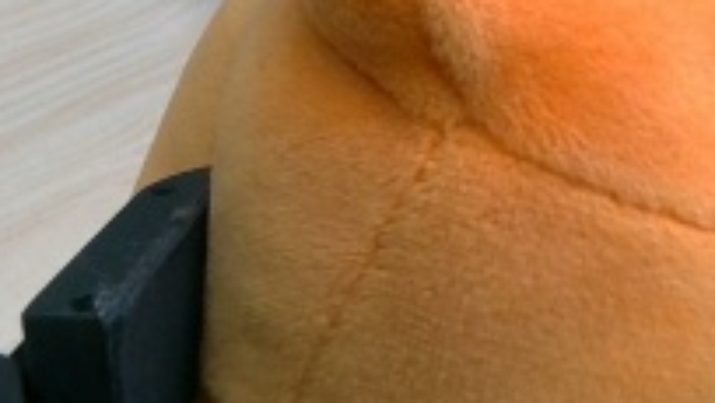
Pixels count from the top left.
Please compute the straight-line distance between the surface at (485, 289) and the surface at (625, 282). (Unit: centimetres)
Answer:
1.3 cm
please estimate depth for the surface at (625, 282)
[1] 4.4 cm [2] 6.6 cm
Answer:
[2] 6.6 cm
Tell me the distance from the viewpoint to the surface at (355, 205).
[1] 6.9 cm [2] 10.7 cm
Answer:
[1] 6.9 cm
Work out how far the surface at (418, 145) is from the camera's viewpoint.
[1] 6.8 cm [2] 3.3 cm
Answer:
[1] 6.8 cm
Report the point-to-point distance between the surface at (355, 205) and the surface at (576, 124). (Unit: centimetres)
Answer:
2.1 cm
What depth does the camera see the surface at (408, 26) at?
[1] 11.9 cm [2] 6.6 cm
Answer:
[2] 6.6 cm
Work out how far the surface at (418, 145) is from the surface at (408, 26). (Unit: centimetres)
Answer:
1.1 cm
